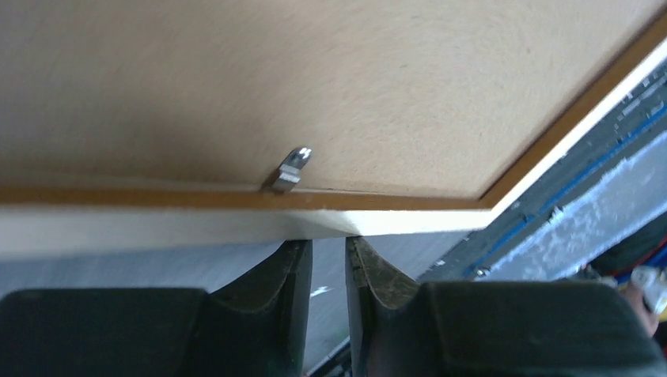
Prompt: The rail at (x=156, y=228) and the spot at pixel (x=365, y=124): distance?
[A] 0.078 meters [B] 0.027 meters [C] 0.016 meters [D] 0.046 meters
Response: [A] 0.078 meters

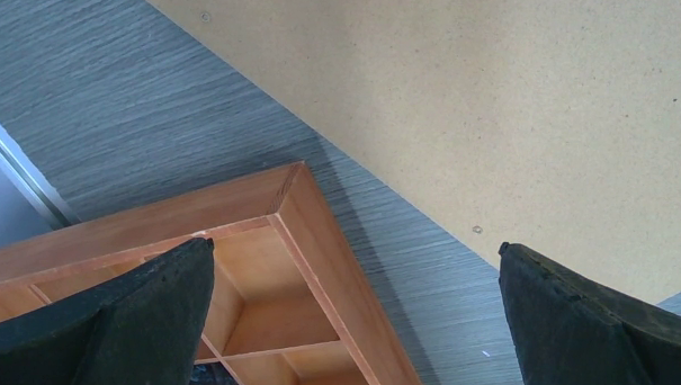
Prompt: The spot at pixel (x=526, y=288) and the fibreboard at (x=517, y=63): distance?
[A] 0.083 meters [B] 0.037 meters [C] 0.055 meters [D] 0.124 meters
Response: [D] 0.124 meters

